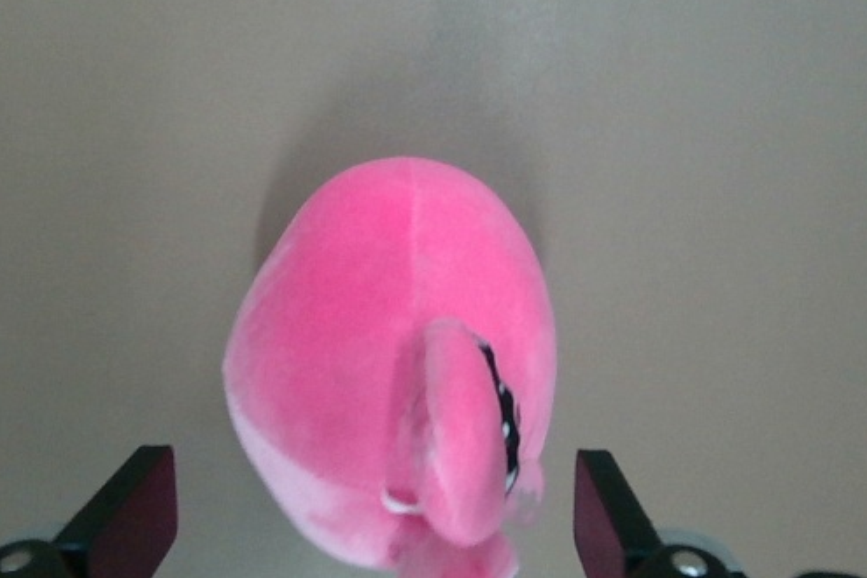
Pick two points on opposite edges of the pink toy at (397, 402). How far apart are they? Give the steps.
Real size ≈ 12.3 cm
Edges: (228, 402), (550, 402)
Size in the image = 550 − 228 = 322 px
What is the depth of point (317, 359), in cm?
23.6
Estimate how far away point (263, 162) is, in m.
0.368
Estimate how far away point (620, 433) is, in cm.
39.5
